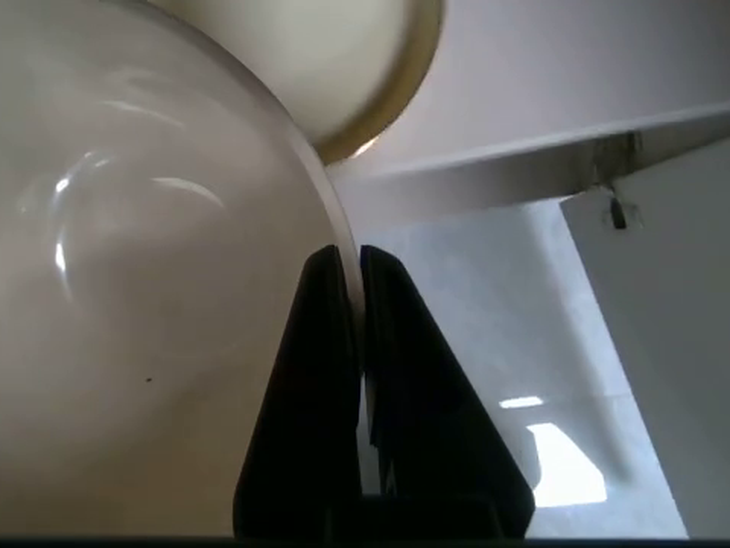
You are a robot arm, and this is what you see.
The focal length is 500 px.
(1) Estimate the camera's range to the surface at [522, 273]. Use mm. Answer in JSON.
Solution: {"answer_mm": 639}
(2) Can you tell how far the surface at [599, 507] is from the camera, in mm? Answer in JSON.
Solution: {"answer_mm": 637}
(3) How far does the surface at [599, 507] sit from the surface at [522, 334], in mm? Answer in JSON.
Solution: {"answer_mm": 231}
